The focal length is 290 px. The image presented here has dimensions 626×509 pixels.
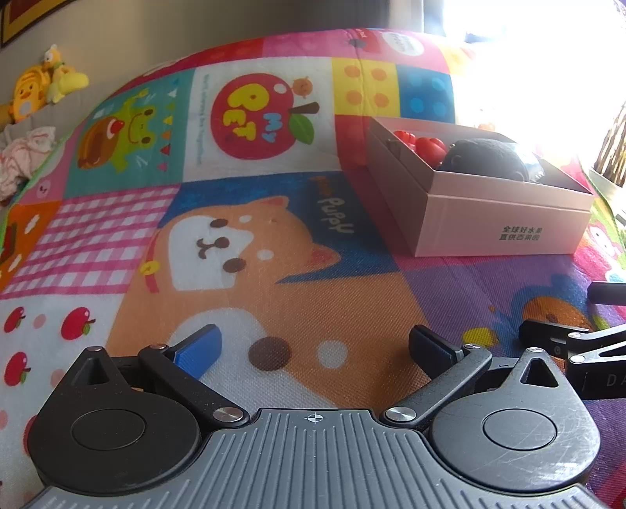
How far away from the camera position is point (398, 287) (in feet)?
0.61

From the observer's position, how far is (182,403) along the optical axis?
6.7 cm

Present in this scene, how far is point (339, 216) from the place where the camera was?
0.26 meters

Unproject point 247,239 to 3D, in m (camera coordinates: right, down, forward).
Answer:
(-0.053, -0.016, 0.230)

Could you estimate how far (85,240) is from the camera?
23.4 centimetres

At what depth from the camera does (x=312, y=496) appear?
0.123ft

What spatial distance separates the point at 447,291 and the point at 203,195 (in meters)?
0.26

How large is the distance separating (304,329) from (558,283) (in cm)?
21.6

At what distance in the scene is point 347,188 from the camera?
309 millimetres

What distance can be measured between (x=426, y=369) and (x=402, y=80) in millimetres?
411

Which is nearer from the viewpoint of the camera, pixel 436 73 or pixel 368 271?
pixel 368 271

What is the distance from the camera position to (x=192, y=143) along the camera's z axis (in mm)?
335

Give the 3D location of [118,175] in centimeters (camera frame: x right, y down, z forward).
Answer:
(-26.0, -11.1, 31.4)

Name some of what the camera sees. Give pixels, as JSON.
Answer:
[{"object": "crumpled pale cloth", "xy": [24, 157]}]

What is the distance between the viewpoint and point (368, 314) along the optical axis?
168 millimetres

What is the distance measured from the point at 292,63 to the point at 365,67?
0.11 m

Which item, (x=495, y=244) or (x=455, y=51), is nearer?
(x=495, y=244)

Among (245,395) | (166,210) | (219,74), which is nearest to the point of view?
(245,395)
